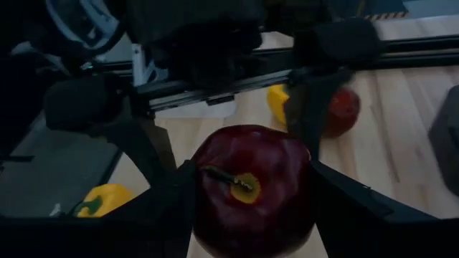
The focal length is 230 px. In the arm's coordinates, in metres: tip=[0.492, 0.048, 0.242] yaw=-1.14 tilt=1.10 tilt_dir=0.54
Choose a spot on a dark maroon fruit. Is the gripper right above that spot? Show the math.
Dark maroon fruit: pixel (250, 190)
Going straight down, the gripper lands at: (253, 170)
Error right in the picture ≈ 0.000 m
Error up in the picture ≈ -0.015 m
Picture right, in the arm's axes = (cos(yaw), sin(yaw)) = (cos(-1.14), sin(-1.14)) = (0.418, -0.909)
Picture up, in the arm's axes = (-sin(yaw), cos(yaw)) = (0.909, 0.418)
Move = error right * picture right + error up * picture up = 0.000 * (0.418, -0.909) + (-0.015) * (0.909, 0.418) = (-0.014, -0.006) m
New position = tip + move = (0.492, 0.048) + (-0.014, -0.006) = (0.478, 0.042) m
Length of the move = sqrt((-0.014)^2 + (-0.006)^2) = 0.015 m
Lined up (within 0.02 m)? 0.015 < 0.02, so yes
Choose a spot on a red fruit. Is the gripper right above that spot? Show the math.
Red fruit: pixel (343, 111)
Going straight down, the gripper lands at: (253, 170)
Error right in the picture ≈ 0.120 m
Error up in the picture ≈ 0.186 m
Picture right, in the arm's axes = (cos(yaw), sin(yaw)) = (cos(-1.14), sin(-1.14)) = (0.418, -0.909)
Picture up, in the arm's axes = (-sin(yaw), cos(yaw)) = (0.909, 0.418)
Move = error right * picture right + error up * picture up = 0.120 * (0.418, -0.909) + 0.186 * (0.909, 0.418) = (0.219, -0.031) m
New position = tip + move = (0.492, 0.048) + (0.219, -0.031) = (0.711, 0.017) m
Length of the move = sqrt(0.219^2 + (-0.031)^2) = 0.221 m
Lined up (within 0.02 m)? 0.221 >= 0.02, so no
